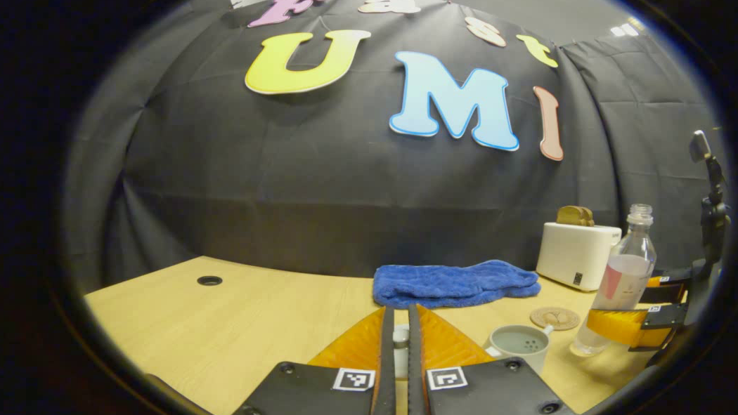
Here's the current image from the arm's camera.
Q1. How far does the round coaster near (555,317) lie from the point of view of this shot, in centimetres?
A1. 22.9 cm

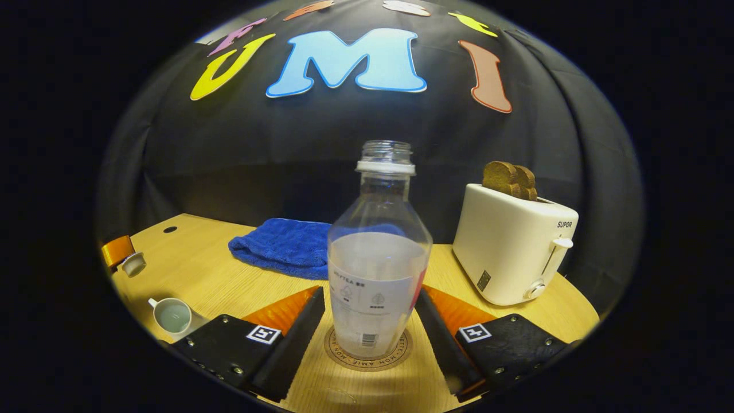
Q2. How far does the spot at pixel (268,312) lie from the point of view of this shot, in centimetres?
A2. 8.8 cm

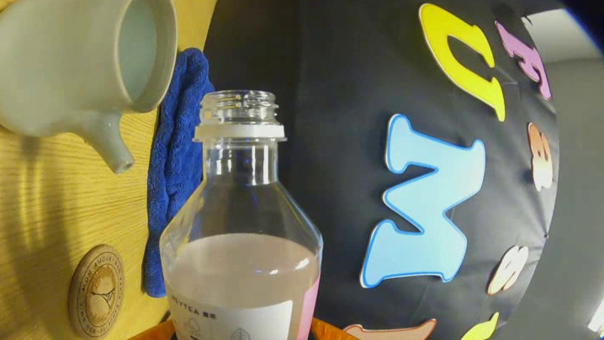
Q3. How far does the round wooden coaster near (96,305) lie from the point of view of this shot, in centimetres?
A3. 13.9 cm

